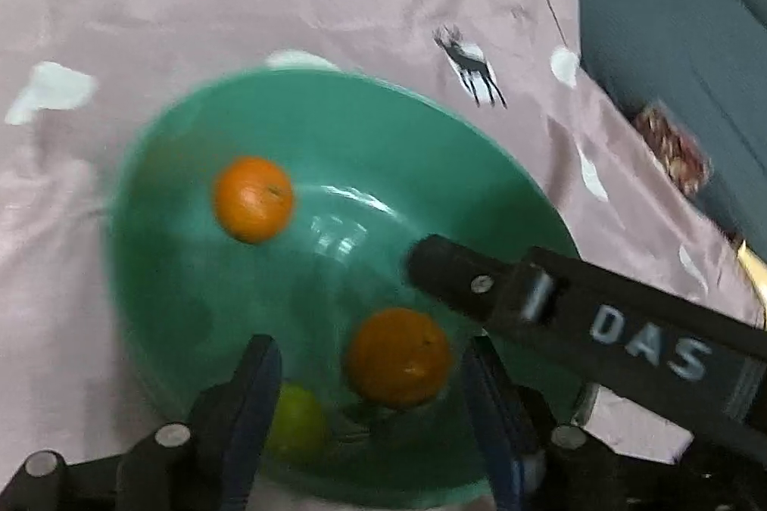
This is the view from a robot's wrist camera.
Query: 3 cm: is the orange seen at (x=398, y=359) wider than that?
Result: yes
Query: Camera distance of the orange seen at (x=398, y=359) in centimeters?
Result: 18.5
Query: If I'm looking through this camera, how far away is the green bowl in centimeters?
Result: 26.2
